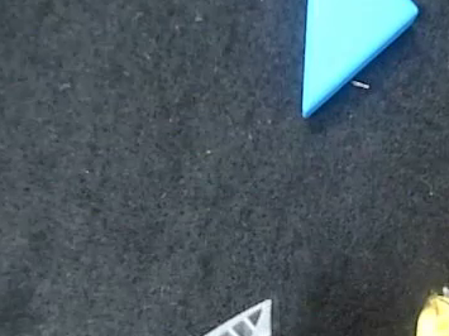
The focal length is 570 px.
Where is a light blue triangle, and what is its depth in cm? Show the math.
Position in the image: (348, 17)
Edges: (305, 25), (405, 30)
Size in the image = sqrt((405 - 305)^2 + (30 - 25)^2) = 100 px
Actual size: about 2.3 cm
Distance = focal length * actual size / size in the image = 570 * 2.3 / 100 = 13.1 cm
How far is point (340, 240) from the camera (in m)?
0.138
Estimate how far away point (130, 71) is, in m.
0.139
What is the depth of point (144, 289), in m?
0.140
